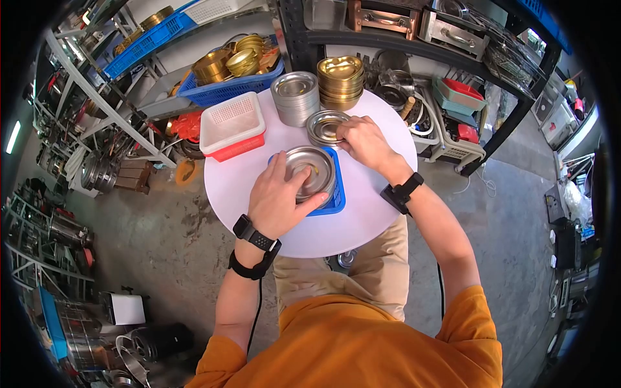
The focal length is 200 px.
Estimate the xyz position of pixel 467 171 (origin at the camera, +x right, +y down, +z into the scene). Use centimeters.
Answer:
(117.3, -16.3, 107.2)

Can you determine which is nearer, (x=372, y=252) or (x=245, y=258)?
(x=245, y=258)

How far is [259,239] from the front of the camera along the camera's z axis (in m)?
0.28

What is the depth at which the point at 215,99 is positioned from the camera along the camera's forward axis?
0.82 m

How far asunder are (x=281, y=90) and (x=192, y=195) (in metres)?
1.22

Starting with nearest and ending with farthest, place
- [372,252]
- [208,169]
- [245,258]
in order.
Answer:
[245,258] < [208,169] < [372,252]

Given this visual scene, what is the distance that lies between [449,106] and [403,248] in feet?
2.72

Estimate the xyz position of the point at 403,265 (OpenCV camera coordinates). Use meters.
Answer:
(0.275, 0.202, 0.485)

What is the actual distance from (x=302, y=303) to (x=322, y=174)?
1.227 feet

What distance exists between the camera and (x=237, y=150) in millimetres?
481

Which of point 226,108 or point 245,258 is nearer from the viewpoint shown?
point 245,258

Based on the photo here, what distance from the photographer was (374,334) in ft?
0.82

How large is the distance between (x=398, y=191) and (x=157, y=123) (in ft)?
5.46

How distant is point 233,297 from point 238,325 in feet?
0.21

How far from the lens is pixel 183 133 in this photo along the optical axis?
1206 mm

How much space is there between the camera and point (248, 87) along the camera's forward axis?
75.6 cm

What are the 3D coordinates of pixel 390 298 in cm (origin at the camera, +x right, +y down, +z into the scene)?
(23.4, 28.6, 45.3)

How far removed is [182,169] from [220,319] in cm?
147.1

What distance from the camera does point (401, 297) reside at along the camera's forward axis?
17.92 inches

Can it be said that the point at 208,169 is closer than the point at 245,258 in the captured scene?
No

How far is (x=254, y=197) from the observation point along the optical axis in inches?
12.49

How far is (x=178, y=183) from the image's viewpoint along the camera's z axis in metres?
1.38

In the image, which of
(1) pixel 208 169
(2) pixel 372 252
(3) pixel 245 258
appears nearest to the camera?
(3) pixel 245 258
